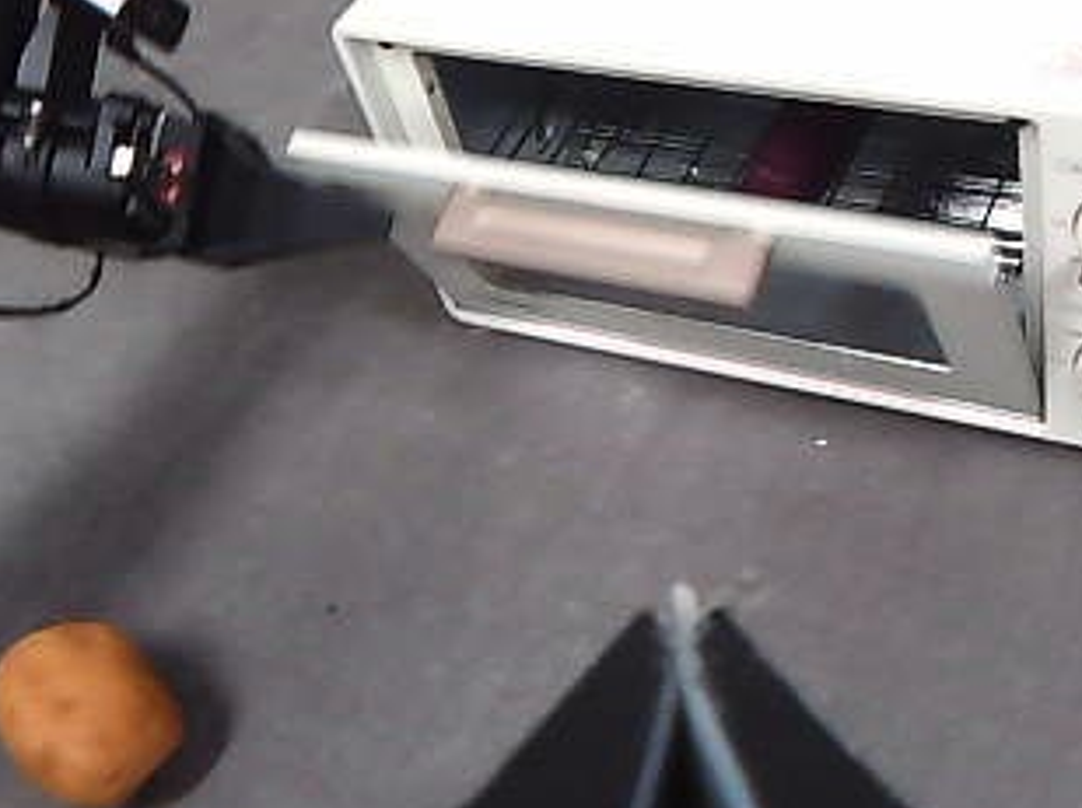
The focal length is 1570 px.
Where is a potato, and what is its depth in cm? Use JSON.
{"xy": [85, 715], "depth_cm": 62.0}
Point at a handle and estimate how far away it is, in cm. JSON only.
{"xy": [709, 264], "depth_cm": 59.5}
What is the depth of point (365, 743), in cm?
65.2
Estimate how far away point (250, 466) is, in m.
0.768
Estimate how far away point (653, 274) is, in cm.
60.7
